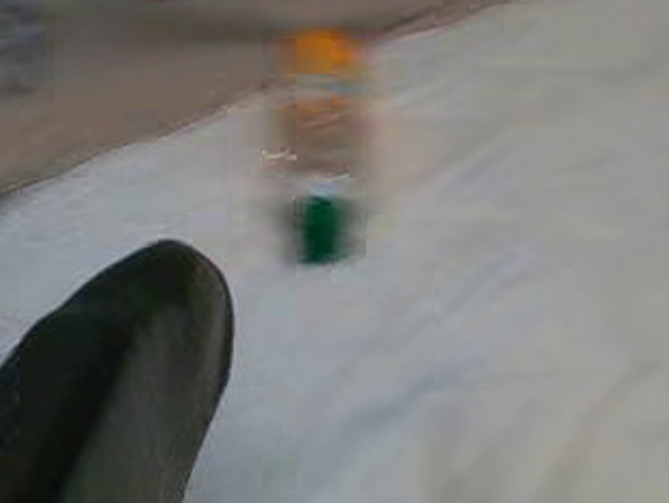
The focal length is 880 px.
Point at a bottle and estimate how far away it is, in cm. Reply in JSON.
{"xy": [328, 72], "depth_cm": 51.4}
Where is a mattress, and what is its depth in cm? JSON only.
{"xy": [509, 488], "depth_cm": 33.3}
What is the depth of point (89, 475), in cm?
6.4
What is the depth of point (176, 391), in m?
0.086
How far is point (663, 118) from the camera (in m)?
0.588
